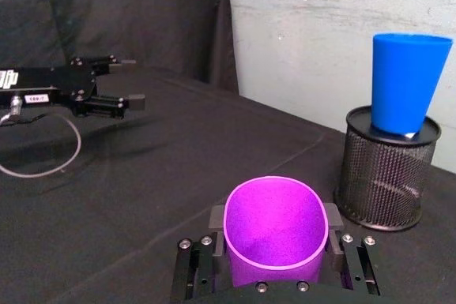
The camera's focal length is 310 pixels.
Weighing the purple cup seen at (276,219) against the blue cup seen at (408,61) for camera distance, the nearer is the purple cup.
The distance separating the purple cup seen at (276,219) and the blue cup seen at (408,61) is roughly 16.8 centimetres.
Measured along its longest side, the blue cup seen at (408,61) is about 9.3 centimetres.
